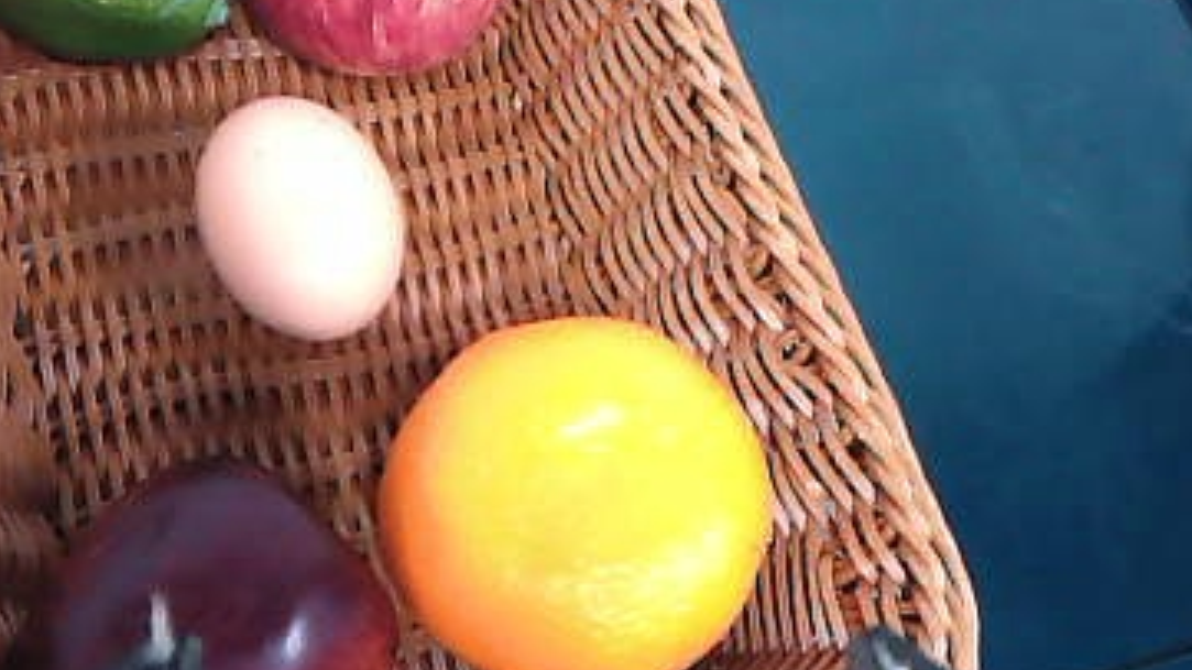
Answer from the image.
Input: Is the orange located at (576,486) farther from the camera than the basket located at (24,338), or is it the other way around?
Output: It's the basket.
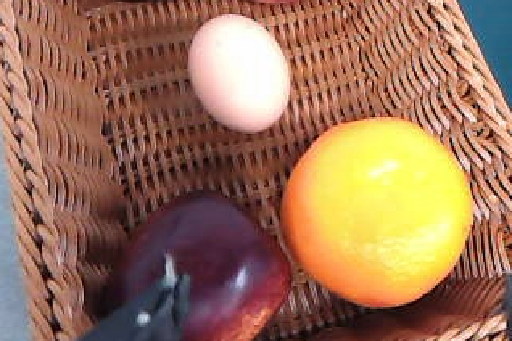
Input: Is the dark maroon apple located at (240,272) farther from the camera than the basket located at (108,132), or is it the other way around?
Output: It's the basket.
